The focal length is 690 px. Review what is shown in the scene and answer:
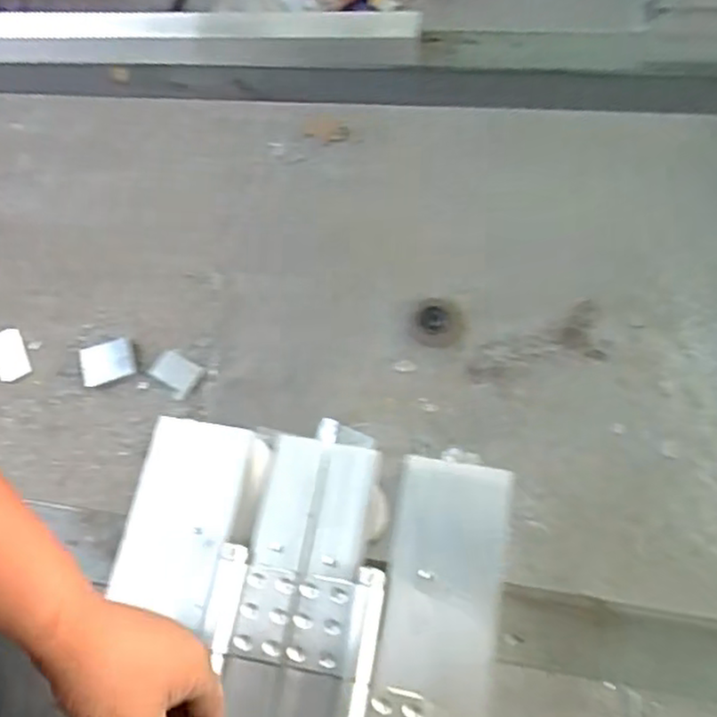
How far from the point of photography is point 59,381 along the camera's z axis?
133.7 centimetres

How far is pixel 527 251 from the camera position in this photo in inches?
54.03

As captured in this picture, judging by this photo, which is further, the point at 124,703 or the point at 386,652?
the point at 386,652

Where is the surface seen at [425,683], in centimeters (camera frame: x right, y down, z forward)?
(5.9, 28.3, 60.1)

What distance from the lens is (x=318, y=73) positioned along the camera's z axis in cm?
106.3

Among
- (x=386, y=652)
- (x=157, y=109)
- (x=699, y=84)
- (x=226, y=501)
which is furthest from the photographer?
(x=157, y=109)

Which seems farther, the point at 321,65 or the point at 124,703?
the point at 321,65

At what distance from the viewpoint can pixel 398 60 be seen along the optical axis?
1.03m

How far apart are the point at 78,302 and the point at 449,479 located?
39.30 inches

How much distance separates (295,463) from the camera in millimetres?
699

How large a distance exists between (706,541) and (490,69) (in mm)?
833

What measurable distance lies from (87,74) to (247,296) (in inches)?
19.47

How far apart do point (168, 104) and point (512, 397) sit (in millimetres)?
941

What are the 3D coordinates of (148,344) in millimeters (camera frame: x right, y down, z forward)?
(-409, -27, 1341)

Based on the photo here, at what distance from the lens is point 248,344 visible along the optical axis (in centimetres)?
134.4

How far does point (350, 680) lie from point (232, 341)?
848mm

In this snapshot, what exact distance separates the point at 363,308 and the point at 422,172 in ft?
1.07

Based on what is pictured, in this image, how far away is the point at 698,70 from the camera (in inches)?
39.37

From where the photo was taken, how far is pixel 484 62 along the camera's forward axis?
40.28 inches

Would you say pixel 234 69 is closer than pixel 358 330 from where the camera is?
Yes

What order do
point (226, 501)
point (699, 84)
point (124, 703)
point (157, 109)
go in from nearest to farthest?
1. point (124, 703)
2. point (226, 501)
3. point (699, 84)
4. point (157, 109)

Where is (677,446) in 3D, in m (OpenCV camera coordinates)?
(0.558, 0.153, 1.206)

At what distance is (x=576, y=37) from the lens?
0.99 m
